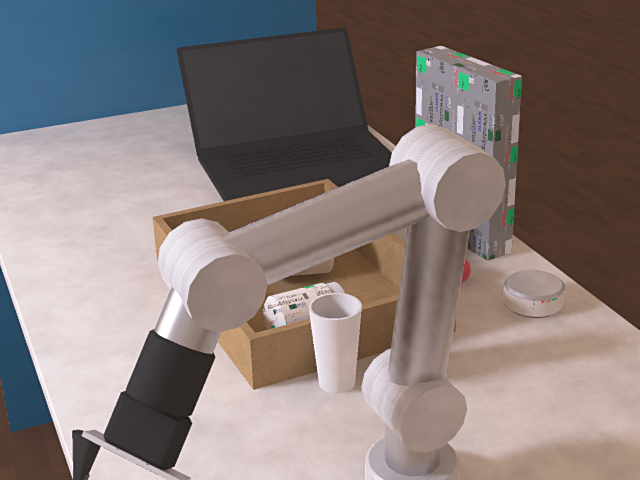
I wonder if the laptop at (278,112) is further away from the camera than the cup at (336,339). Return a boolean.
True
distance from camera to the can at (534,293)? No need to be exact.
That's 1.5 metres.
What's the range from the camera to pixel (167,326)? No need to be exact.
The camera is 1.0 metres from pixel (167,326).
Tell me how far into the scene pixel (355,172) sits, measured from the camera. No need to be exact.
Looks like 2.0 metres.
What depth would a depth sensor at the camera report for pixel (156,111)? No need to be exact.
Somewhere near 2.3 metres.
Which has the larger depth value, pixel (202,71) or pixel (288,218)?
pixel (202,71)
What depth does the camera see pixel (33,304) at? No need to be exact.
About 1.6 metres from the camera.
